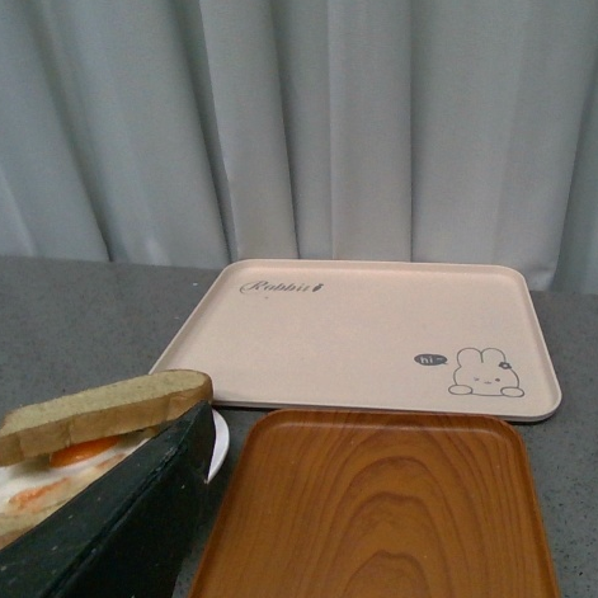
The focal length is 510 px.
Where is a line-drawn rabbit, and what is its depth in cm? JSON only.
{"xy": [483, 372], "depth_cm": 48.5}
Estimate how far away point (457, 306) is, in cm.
58.3
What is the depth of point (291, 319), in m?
0.570
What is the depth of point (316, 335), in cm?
54.2
